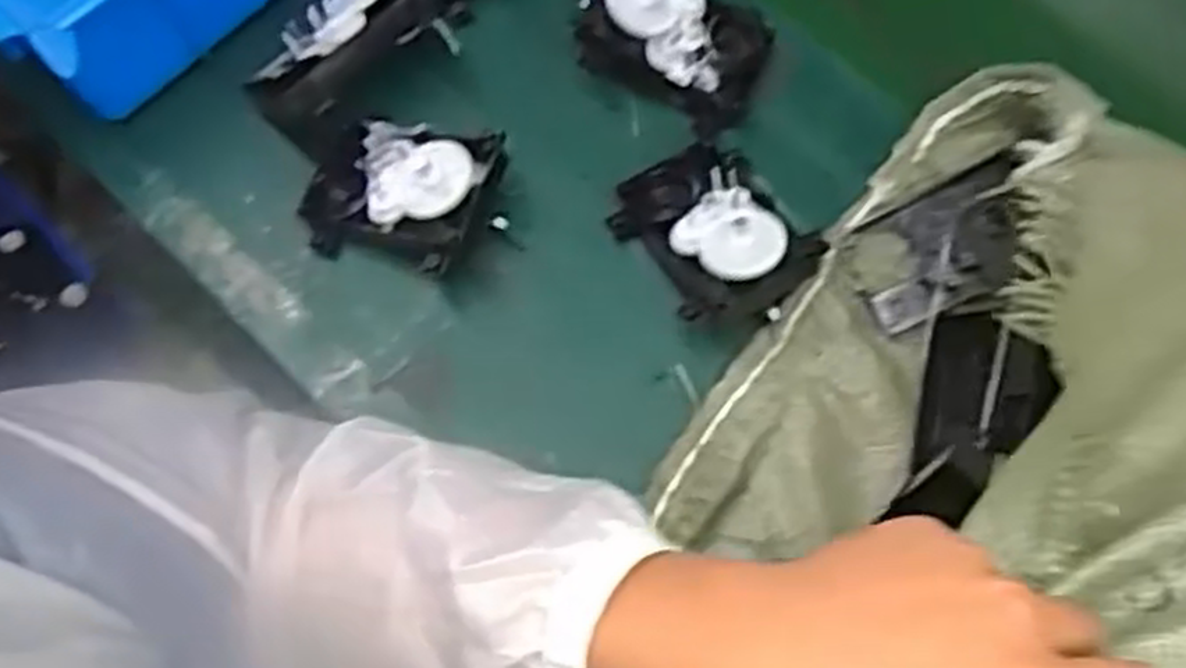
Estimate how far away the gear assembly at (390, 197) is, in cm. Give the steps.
Opposite edges: (306, 189), (494, 188)
Physical size ~ 9.9 cm
Size in the image = sqrt((494 - 306)**2 + (189 - 188)**2) = 188 px
Focal length ~ 1090 px
Depth = focal length * physical size / size in the image = 1090 * 9.9 / 188 = 57.4 cm
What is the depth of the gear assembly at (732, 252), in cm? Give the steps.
Opposite edges: (633, 175), (772, 318)
Physical size ~ 10.3 cm
Size in the image = sqrt((772 - 633)**2 + (318 - 175)**2) = 199 px
Depth = focal length * physical size / size in the image = 1090 * 10.3 / 199 = 56.4 cm
